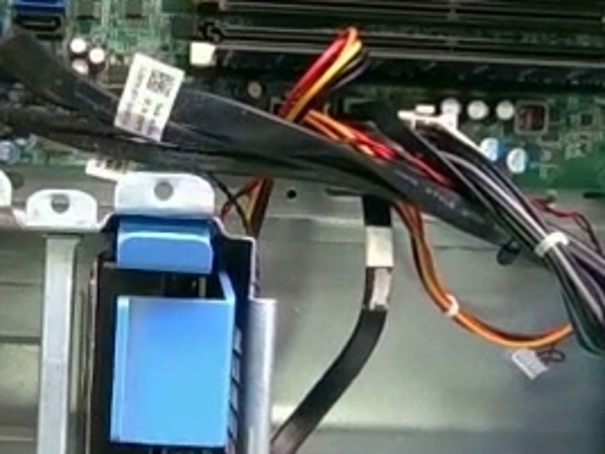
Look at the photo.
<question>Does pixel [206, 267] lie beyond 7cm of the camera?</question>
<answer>yep</answer>
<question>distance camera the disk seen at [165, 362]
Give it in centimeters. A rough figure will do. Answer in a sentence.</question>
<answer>In this image, the depth of the disk seen at [165, 362] is roughly 16cm.</answer>
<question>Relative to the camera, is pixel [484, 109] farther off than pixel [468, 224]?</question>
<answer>yep</answer>
